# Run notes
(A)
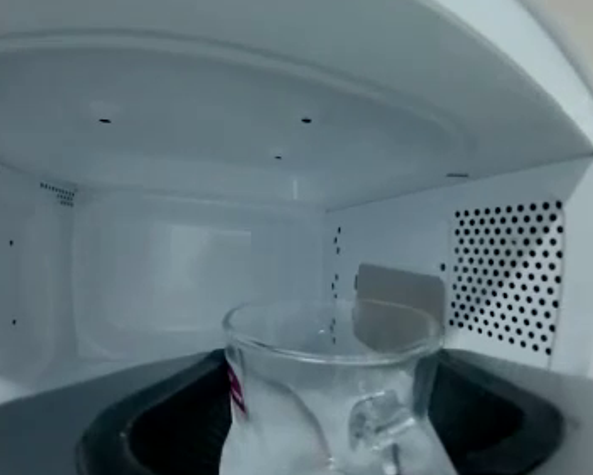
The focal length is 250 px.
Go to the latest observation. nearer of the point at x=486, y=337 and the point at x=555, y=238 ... the point at x=555, y=238
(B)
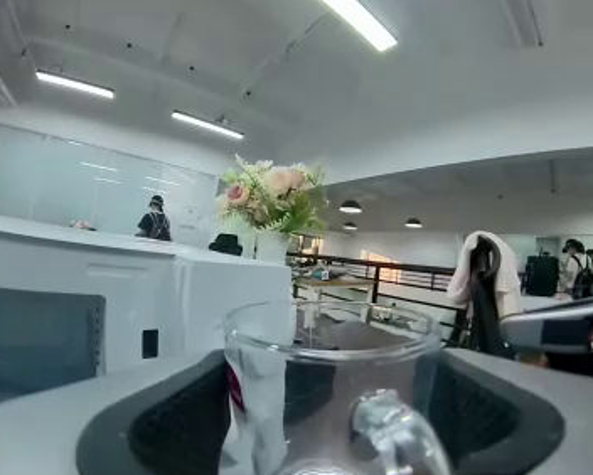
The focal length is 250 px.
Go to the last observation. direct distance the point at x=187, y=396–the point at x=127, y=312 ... 5 in
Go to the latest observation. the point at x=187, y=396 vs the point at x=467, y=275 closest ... the point at x=187, y=396
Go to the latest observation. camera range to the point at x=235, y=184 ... 15 in
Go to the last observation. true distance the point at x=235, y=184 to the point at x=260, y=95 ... 187 in
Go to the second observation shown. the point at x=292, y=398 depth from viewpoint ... 3 in
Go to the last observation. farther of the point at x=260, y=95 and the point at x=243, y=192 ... the point at x=260, y=95
